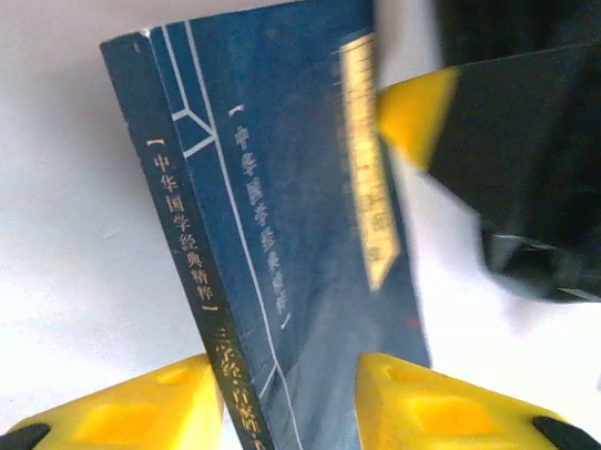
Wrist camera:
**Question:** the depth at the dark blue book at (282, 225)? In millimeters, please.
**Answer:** about 95 mm

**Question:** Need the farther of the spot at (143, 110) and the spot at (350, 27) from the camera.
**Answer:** the spot at (350, 27)

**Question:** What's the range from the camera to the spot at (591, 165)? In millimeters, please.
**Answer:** about 129 mm

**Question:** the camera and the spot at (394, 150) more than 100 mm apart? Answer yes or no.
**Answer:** yes

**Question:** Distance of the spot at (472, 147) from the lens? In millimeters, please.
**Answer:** about 137 mm

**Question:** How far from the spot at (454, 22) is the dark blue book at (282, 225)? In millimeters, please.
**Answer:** about 152 mm

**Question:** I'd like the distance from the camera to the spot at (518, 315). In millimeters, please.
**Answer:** about 324 mm

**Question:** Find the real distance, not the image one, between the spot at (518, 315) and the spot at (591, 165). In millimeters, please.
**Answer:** about 224 mm

